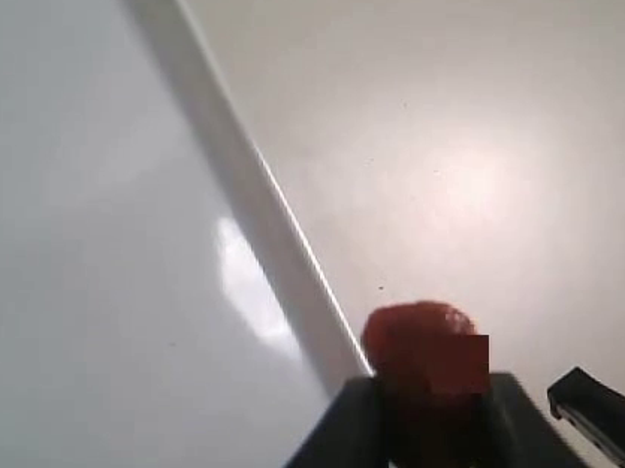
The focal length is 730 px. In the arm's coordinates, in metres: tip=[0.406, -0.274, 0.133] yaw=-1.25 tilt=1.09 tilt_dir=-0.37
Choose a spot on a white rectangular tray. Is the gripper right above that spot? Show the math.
White rectangular tray: pixel (141, 374)
Where the gripper would land: (429, 428)
Gap right in the picture ≈ 0.035 m, ignoring height (the point only appears left of the landing spot because of the viewpoint)
Gap up in the picture ≈ 0.034 m
Picture right, in the arm's axes = (cos(yaw), sin(yaw)) = (cos(-1.25), sin(-1.25)) = (0.315, -0.949)
Picture up, in the arm's axes = (-sin(yaw), cos(yaw)) = (0.949, 0.315)
Move = gap right · picture right + gap up · picture up = 0.035 · (0.315, -0.949) + 0.034 · (0.949, 0.315) = (0.043, -0.023) m
Goal = tip + move = (0.406, -0.274) + (0.043, -0.023) = (0.449, -0.297) m
Length of the move = √(0.043² + (-0.023)²) = 0.049 m
Lined up (within 0.02 m)? 0.049 ≥ 0.02, so no
